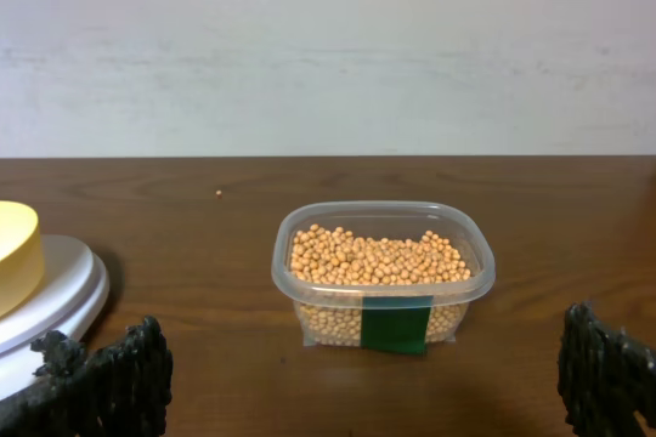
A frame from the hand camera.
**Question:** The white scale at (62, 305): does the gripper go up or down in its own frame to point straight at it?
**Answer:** Down

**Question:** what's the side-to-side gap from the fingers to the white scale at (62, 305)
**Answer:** Left 21.6cm

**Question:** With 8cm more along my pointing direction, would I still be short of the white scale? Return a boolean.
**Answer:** True

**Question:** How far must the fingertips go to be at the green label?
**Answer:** 18.9cm

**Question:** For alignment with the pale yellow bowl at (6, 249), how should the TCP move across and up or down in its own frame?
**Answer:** Left 24.2cm and down 6.2cm

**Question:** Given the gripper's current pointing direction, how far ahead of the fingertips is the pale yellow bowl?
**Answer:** 16.2cm

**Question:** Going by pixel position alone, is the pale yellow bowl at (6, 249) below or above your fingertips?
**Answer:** Above

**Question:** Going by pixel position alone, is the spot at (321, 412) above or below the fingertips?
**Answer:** Below

